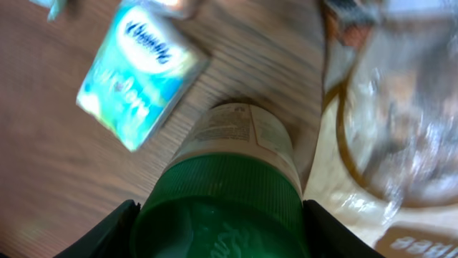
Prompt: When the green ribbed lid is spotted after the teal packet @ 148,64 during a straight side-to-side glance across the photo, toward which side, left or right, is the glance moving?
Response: Right

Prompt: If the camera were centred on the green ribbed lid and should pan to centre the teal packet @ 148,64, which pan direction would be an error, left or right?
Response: Right

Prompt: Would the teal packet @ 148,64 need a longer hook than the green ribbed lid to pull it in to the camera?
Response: Yes

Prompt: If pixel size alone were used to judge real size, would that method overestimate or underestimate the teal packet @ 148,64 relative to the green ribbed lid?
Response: Underestimate

